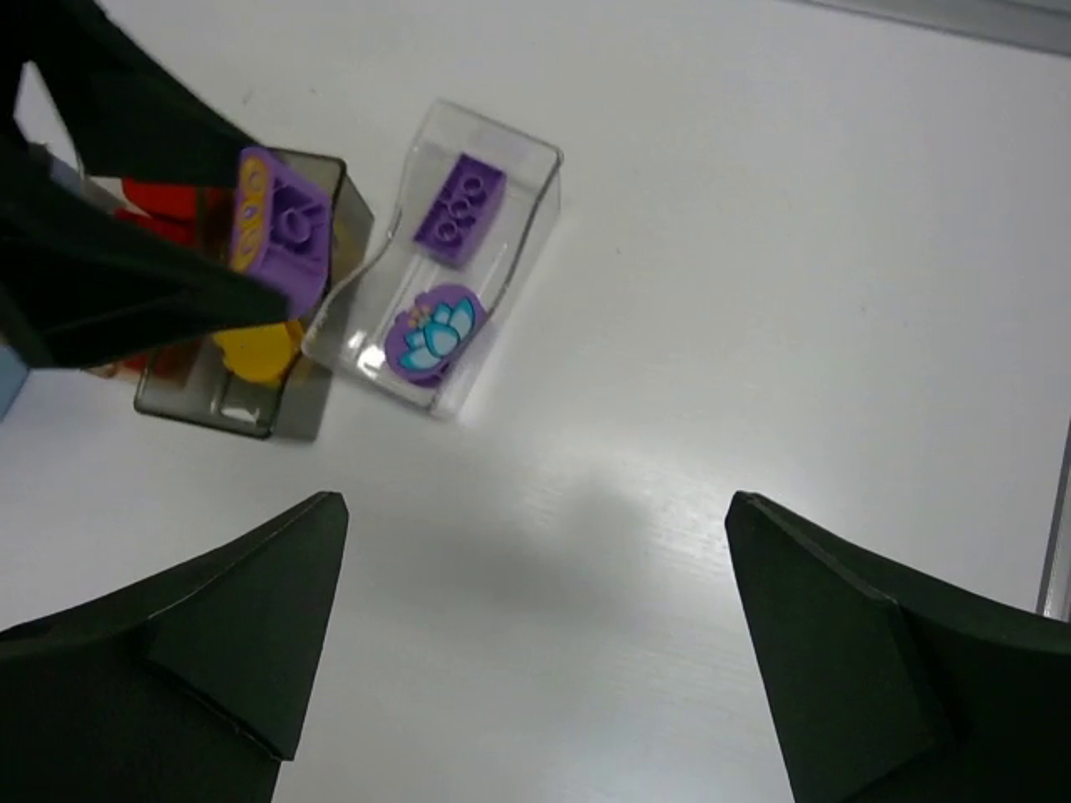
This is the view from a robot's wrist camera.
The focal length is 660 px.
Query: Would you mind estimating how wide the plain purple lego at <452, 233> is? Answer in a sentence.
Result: The plain purple lego at <452, 233> is approximately 3.5 cm in width.
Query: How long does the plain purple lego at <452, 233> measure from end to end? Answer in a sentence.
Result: The maximum extent of the plain purple lego at <452, 233> is roughly 6.5 cm.
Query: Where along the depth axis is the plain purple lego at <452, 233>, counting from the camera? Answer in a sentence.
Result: The distance between the lens and the plain purple lego at <452, 233> is 39.7 cm.
